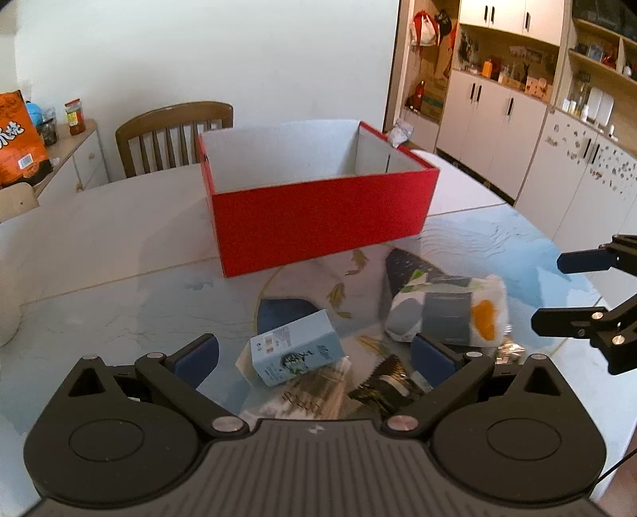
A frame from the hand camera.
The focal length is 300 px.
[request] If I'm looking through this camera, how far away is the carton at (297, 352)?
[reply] 0.221m.
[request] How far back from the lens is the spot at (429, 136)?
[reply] 2.563m.
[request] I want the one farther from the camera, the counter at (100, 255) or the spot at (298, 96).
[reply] The spot at (298, 96).
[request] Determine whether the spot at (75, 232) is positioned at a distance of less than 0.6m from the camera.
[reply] Yes.
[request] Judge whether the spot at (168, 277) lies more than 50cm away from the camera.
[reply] No.
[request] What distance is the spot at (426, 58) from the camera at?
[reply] 2.395m.
